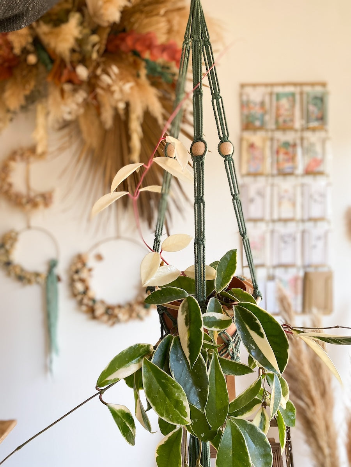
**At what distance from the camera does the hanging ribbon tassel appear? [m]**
1.51 metres

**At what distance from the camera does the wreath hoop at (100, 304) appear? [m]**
1.51 metres

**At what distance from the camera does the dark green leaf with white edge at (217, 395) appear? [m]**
0.76 metres

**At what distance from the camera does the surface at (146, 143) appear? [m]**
1.48 metres

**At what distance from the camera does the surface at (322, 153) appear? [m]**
1.54 metres

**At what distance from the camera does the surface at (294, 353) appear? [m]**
1.43 metres

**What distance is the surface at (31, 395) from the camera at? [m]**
1.52 metres

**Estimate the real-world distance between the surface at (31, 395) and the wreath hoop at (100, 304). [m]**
0.32 metres

